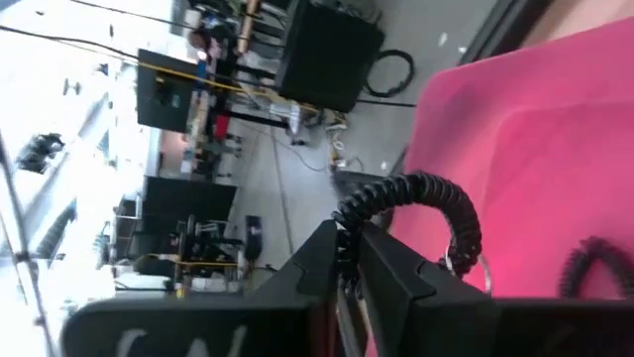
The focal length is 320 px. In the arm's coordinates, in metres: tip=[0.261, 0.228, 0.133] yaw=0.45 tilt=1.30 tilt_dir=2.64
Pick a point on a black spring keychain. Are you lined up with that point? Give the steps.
Black spring keychain: at (435, 223)
Going straight down, the gripper lands at: (599, 282)
Gap right in the image ≈ -0.075 m
Gap up in the image ≈ 0.058 m
Image right, in the arm's axes = (cos(yaw), sin(yaw)) = (cos(0.45), sin(0.45)) = (0.900, 0.435)
Image up, in the arm's axes = (-sin(yaw), cos(yaw)) = (-0.435, 0.900)
Move = gap right × image right + gap up × image up = -0.075 × (0.900, 0.435) + 0.058 × (-0.435, 0.900) = (-0.093, 0.020) m
New position = tip + move = (0.261, 0.228) + (-0.093, 0.020) = (0.168, 0.248) m
Distance to move = √((-0.093)² + 0.020²) = 0.095 m
Lined up (within 0.02 m)? 0.095 ≥ 0.02, so no
